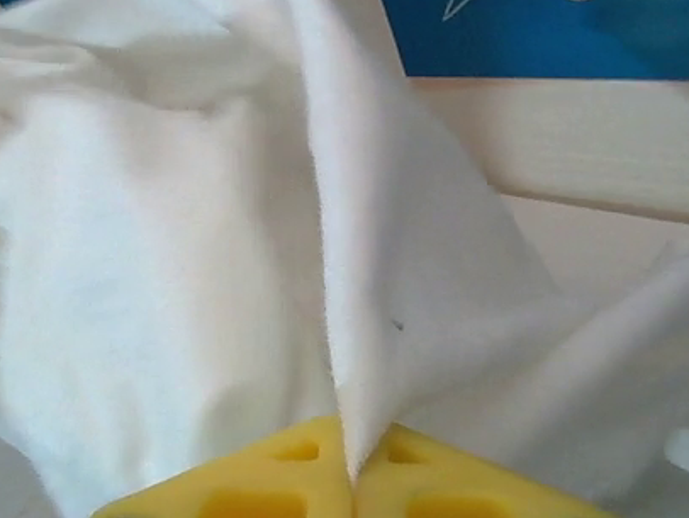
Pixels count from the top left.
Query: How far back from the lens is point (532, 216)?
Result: 63.0 cm
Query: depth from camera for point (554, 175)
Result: 62.9 cm
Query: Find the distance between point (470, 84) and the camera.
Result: 61.0 cm
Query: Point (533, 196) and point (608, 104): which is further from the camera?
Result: Point (533, 196)
